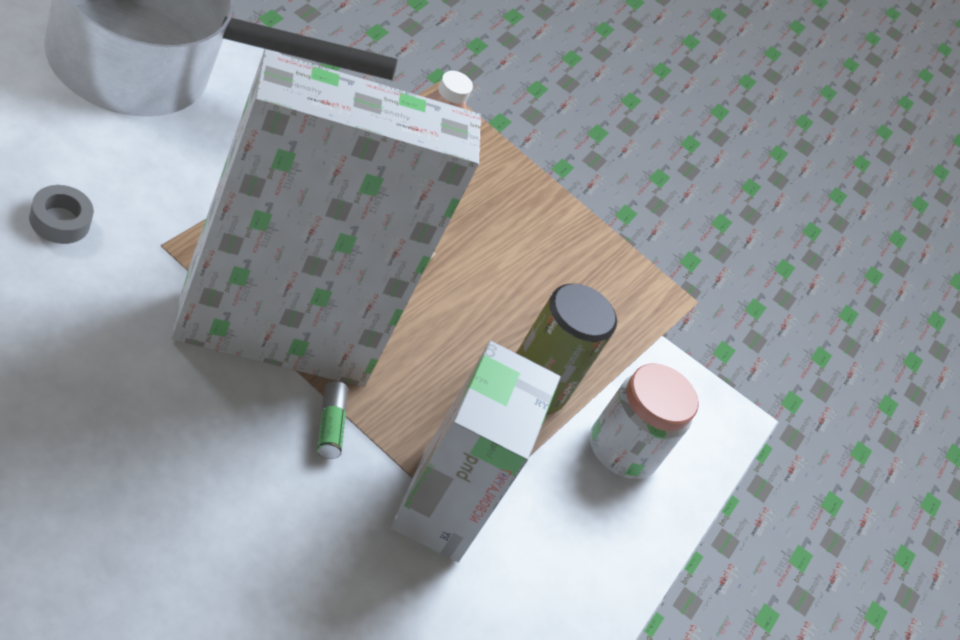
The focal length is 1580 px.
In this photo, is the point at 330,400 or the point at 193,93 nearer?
the point at 330,400

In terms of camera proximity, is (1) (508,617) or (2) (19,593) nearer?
(2) (19,593)

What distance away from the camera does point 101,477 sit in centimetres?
127.8

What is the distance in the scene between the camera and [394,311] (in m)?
1.350

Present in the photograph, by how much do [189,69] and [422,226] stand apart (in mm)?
380

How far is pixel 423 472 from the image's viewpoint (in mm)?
1282

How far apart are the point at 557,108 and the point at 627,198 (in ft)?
0.817

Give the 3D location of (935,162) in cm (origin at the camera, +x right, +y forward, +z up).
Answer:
(101.9, 353.4, 35.2)

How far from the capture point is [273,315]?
53.48 inches

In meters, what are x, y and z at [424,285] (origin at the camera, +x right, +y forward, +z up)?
(-0.054, 1.536, 0.034)

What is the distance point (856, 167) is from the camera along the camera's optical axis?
11.201ft

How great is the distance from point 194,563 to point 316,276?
25.5 centimetres

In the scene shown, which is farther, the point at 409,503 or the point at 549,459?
the point at 549,459

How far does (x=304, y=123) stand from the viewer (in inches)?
46.91

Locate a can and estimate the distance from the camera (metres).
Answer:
[569, 337], 1.400 metres

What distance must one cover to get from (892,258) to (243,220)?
2243 mm

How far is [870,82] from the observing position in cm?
364.4

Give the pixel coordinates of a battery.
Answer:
(332, 420)

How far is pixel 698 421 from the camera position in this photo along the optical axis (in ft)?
5.108
